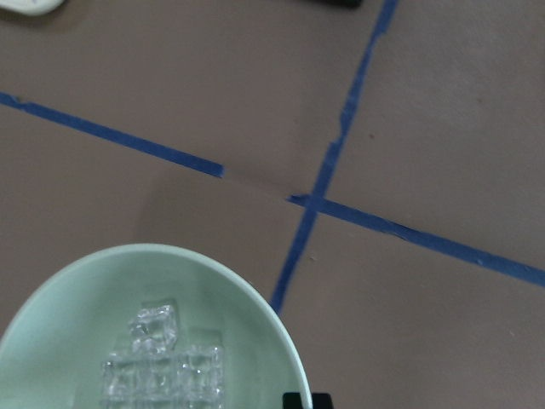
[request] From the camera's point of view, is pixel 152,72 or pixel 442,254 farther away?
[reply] Pixel 152,72 is further away.
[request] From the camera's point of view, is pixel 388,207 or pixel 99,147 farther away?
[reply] Pixel 99,147 is further away.
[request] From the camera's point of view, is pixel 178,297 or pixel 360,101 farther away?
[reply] Pixel 360,101 is further away.
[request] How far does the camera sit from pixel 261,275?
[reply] About 0.278 meters from the camera.
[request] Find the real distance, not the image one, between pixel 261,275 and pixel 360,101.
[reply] My estimate is 0.142 meters.
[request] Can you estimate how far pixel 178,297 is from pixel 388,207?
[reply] I'd say 0.151 meters.
